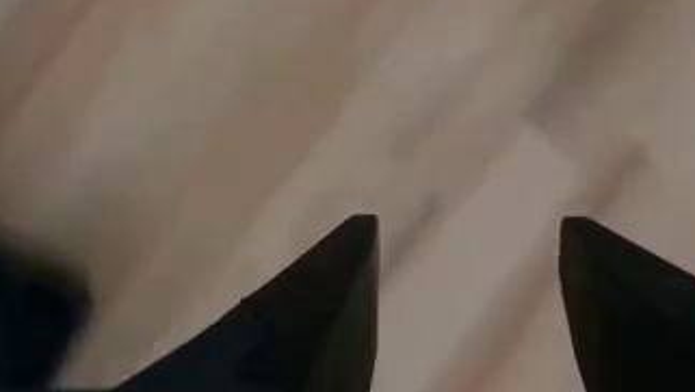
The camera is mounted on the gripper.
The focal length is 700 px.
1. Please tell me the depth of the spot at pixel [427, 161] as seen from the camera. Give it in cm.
32.5 cm.
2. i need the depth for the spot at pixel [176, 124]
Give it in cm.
32.0 cm.
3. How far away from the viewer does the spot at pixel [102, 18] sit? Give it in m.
0.312 m.
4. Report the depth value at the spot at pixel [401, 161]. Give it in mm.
325 mm.
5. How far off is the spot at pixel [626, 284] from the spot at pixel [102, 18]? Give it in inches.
11.2 in.
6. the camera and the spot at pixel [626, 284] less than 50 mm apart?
No.
